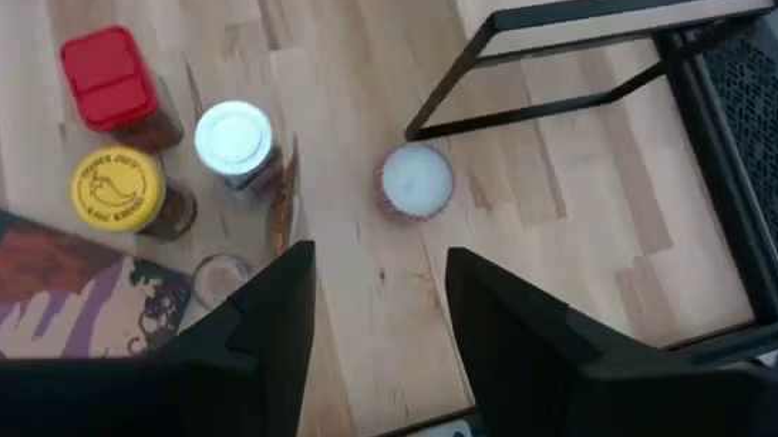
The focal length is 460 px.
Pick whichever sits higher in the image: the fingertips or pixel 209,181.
pixel 209,181

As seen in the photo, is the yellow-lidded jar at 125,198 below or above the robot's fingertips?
above

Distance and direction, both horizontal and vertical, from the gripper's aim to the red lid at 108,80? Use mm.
left by 159 mm, then up by 15 mm

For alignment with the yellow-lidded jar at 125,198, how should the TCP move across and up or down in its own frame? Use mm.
left by 129 mm, then down by 41 mm

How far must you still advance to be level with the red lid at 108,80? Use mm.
202 mm

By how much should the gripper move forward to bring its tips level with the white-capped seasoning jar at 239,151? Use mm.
160 mm

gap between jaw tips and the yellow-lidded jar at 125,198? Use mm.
194 mm

